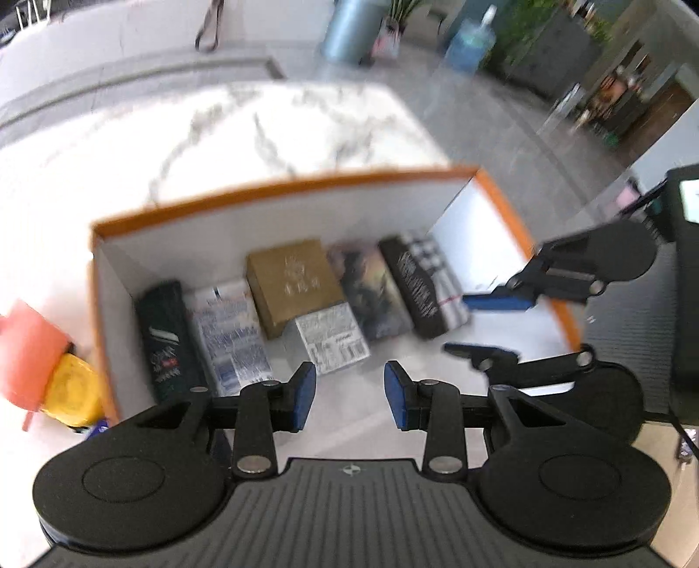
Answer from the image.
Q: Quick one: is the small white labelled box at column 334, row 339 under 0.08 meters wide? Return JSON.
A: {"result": true}
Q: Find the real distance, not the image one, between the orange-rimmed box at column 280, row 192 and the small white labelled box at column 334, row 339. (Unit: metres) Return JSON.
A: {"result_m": 0.103}
